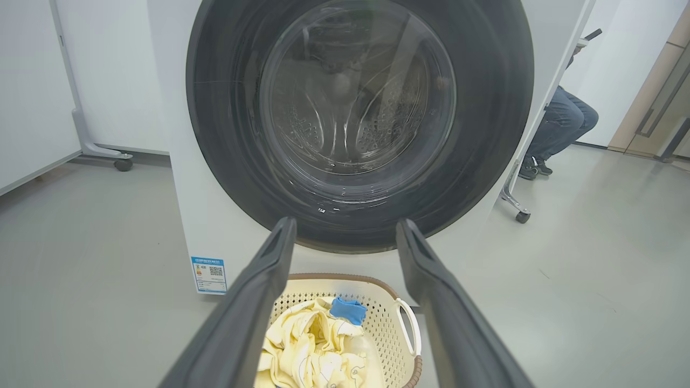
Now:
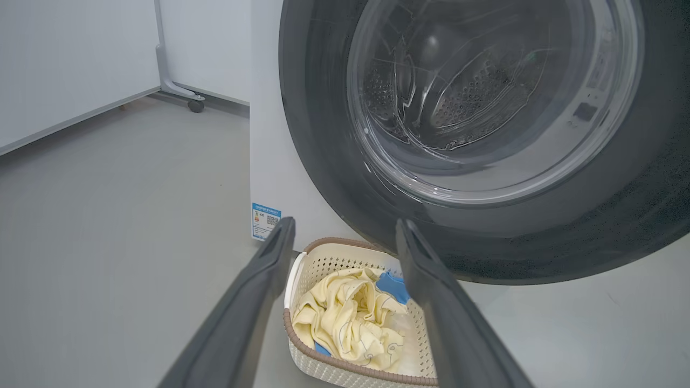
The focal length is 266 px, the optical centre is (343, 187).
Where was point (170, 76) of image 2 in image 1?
[91, 138]
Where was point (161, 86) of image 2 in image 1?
[83, 150]
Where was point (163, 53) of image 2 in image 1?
[80, 116]
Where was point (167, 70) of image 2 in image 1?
[88, 133]
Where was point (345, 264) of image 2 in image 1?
[297, 299]
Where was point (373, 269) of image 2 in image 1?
[325, 298]
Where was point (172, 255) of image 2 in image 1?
[109, 330]
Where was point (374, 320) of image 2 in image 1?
[333, 348]
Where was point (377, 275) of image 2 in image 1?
[329, 302]
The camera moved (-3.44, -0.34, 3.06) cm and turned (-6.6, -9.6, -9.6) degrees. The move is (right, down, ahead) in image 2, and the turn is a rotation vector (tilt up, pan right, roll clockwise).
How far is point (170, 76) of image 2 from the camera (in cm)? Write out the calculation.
In image 1: (91, 138)
Lens distortion: too large to triangulate
Depth ~ 108.4 cm
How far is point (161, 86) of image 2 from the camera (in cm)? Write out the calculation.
In image 1: (83, 150)
Lens distortion: too large to triangulate
Depth ~ 106.8 cm
